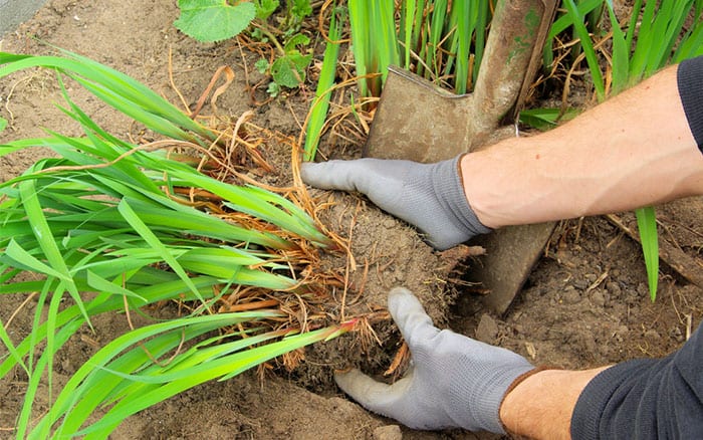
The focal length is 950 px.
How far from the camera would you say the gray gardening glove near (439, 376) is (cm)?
about 93.5 cm
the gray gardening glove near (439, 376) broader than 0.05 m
yes
